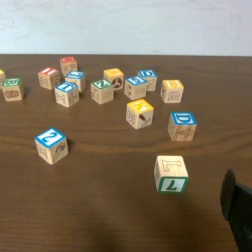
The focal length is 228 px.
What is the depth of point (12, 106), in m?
0.399
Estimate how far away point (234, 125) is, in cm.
35.5
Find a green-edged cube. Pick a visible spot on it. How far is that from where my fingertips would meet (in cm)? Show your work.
Where the fingertips would meet: at (103, 208), depth ≈ 9.5 cm
Green-edged cube: at (171, 176), depth ≈ 24.1 cm
Ahead = object depth - fingertip depth = 24.1 - 9.5 = 14.6 cm
Right of the fingertips ≈ 7.1 cm
Down from the fingertips ≈ 1.9 cm
Total distance = √(ahead² + right² + down²) = √(14.6² + 7.1² + 1.9²) = 16.3 cm
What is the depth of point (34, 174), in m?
0.281
